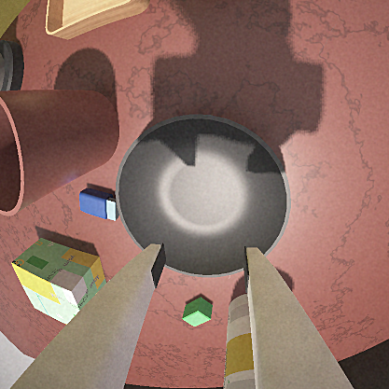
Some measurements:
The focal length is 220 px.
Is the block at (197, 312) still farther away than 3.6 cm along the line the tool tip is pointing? yes
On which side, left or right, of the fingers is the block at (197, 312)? The block at (197, 312)? left.
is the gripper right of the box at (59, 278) yes
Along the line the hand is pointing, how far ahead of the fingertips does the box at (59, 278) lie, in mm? Around 40 mm to go.
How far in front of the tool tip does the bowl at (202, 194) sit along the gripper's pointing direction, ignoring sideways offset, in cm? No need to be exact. The bowl at (202, 194) is 8 cm ahead.
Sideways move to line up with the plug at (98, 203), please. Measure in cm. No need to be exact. 11 cm to the left to line up with the plug at (98, 203).
